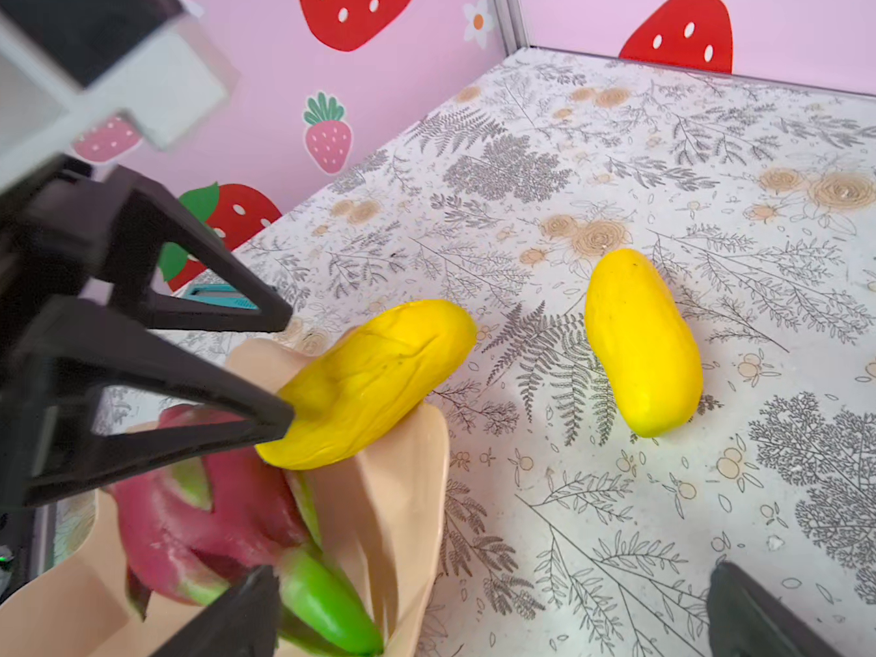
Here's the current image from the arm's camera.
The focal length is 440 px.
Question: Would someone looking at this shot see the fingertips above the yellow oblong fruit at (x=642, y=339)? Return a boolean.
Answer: False

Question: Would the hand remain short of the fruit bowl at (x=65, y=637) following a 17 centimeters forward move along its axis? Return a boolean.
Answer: False

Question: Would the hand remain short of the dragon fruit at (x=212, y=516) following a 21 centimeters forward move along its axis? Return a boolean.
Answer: False

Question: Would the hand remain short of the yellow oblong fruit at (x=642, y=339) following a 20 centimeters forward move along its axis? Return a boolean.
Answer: False

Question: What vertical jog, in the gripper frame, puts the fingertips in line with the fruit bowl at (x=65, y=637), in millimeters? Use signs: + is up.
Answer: -148

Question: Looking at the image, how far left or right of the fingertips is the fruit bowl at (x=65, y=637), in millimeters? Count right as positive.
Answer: -223

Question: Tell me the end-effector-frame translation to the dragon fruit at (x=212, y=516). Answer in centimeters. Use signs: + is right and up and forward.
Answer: [-13.1, -7.5, 8.9]

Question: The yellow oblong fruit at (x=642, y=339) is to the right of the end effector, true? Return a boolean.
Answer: True

